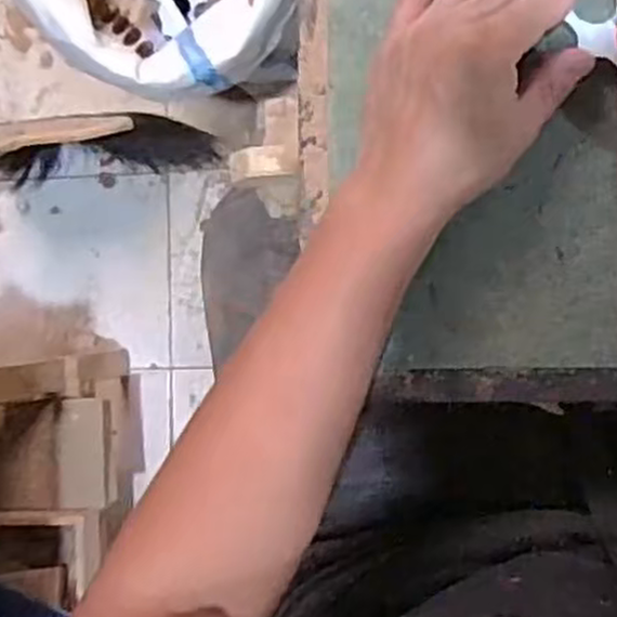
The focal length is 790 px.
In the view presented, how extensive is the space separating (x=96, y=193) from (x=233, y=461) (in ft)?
3.124

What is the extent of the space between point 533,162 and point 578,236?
0.049 meters

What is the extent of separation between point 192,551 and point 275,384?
3.24 inches

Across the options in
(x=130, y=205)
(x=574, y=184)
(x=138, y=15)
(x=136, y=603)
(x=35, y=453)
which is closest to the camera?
(x=136, y=603)

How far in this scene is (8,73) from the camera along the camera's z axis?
4.310 ft

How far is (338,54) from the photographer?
463 millimetres

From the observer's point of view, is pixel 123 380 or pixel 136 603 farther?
pixel 123 380

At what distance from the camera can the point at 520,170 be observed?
1.404ft

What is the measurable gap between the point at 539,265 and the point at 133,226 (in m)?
0.925

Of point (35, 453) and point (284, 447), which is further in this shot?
point (35, 453)

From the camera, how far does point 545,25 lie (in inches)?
15.44

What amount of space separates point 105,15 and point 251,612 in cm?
73.2

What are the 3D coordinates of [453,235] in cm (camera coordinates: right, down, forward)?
(8.2, -4.2, 43.7)

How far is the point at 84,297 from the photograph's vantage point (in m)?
1.283

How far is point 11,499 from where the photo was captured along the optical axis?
3.584 feet

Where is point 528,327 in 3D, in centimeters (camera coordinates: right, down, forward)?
(12.4, 1.1, 42.9)

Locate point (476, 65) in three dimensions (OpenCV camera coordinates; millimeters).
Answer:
(83, -120, 374)

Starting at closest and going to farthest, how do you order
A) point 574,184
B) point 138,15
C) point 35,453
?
point 574,184 → point 138,15 → point 35,453

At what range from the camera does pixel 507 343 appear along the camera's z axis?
0.434 m

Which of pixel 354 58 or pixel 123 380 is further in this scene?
pixel 123 380

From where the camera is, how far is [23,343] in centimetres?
131.7

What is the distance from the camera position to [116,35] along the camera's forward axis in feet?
2.970
